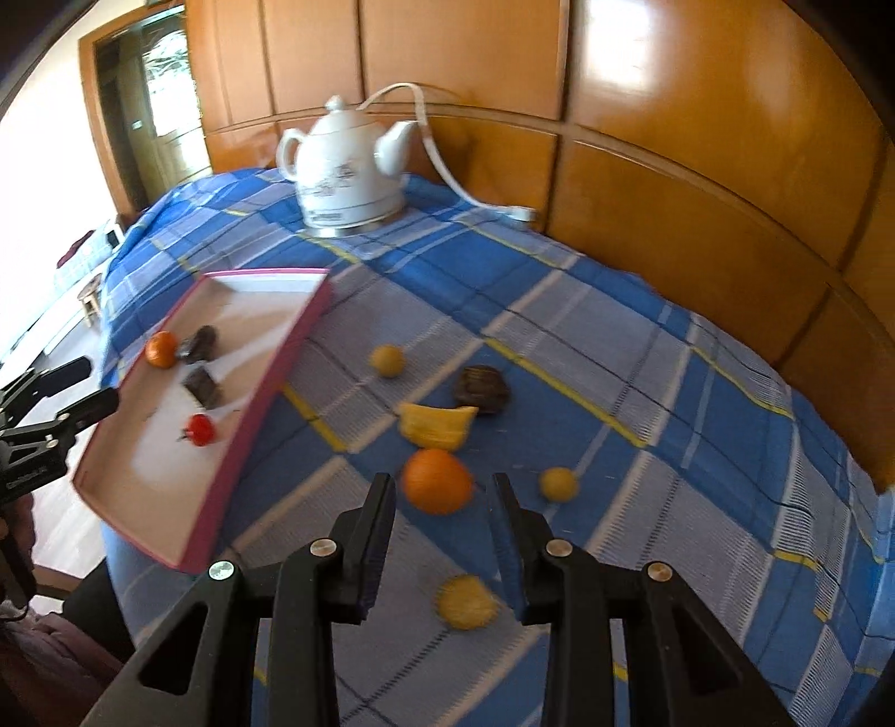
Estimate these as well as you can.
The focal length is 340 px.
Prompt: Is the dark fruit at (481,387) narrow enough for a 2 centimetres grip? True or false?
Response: false

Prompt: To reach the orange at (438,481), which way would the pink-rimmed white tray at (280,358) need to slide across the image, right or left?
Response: right

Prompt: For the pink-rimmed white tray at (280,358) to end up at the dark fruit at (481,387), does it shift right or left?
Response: right

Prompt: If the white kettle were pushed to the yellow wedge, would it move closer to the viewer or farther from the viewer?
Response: closer

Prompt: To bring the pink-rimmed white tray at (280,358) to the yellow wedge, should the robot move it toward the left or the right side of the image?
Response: right

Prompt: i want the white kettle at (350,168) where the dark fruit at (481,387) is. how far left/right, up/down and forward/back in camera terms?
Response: 14 centimetres right, 27 centimetres down, 11 centimetres back

